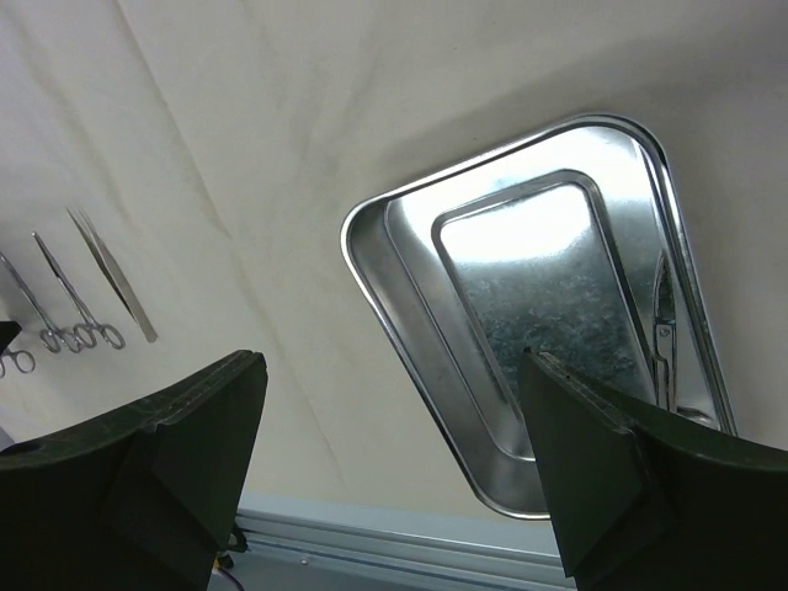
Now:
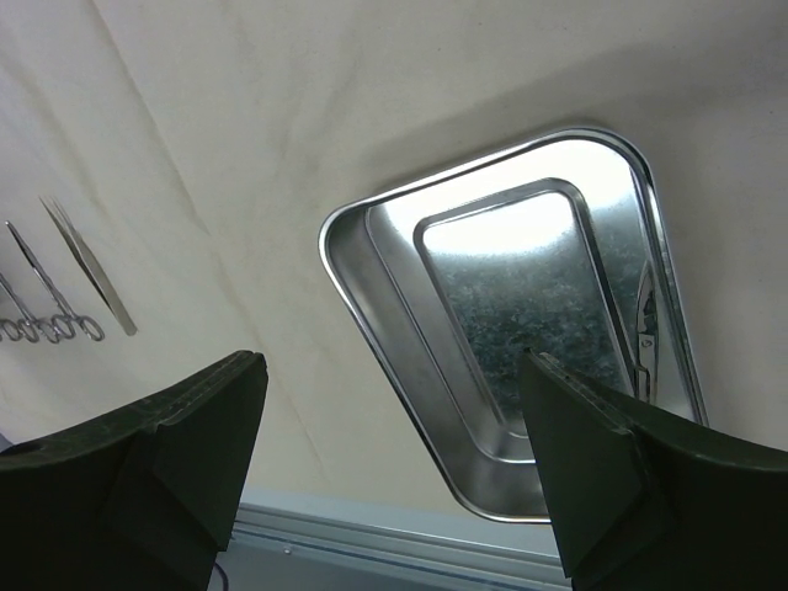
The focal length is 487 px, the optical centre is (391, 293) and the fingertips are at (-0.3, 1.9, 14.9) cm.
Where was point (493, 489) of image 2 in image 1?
[513, 487]
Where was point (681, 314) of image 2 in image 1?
[700, 300]
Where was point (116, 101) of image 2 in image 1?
[142, 110]
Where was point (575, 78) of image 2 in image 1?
[588, 69]
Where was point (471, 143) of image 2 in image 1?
[486, 138]
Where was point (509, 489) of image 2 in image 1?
[529, 487]
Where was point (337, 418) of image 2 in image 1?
[357, 420]
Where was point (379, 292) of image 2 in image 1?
[399, 288]
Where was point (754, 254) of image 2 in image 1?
[769, 237]
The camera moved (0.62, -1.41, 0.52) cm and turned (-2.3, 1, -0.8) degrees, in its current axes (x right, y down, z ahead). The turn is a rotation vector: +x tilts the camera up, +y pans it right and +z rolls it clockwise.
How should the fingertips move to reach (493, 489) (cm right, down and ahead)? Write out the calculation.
Same point in image 1: (513, 487)
Lens distortion: small
Corrected for the turn = (513, 487) rotated by (2.3, -1, 0.8) degrees = (500, 466)
Disparity in y = 466 - 489 = -23 px
Pixels from centre = 466 - 293 = 173 px
Depth = (focal length * move down - pixels from centre * move ahead) / disparity = (487 * (-1.41) - 173 * 0.52) / (-23) = (-686.67 - 89.96) / (-23) = -776.63 / (-23) = 33.8 cm
Right of the camera = (x - centre x) * depth / focal length = (493 - 391) * 33.8 / 487 = 7.1 cm
Down from the camera = (y - centre y) * depth / focal length = (489 - 293) * 33.8 / 487 = 13.6 cm
Offset = (right, down, depth) - fingertips = (7.1, 13.6, 33.8) - (-0.3, 1.9, 14.9) = (7.4, 11.7, 18.9) cm
Is that point where the fingertips would close? no
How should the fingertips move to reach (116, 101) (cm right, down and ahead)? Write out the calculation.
Same point in image 1: (142, 110)
Lens distortion: small
Corrected for the turn = (142, 110) rotated by (2.3, -1, 0.8) degrees = (130, 82)
Disparity in y = 82 - 101 = -19 px
Pixels from centre = 82 - 293 = -211 px
Depth = (focal length * move down - pixels from centre * move ahead) / disparity = (487 * (-1.41) - (-211) * 0.52) / (-19) = (-686.67 - (-109.72)) / (-19) = -576.95 / (-19) = 30.4 cm
Right of the camera: about -17.4 cm
Down from the camera: about -12.2 cm
Offset = (right, down, depth) - fingertips = (-17.4, -12.2, 30.4) - (-0.3, 1.9, 14.9) = (-17.1, -14.1, 15.5) cm
Is that point where the fingertips would close? no
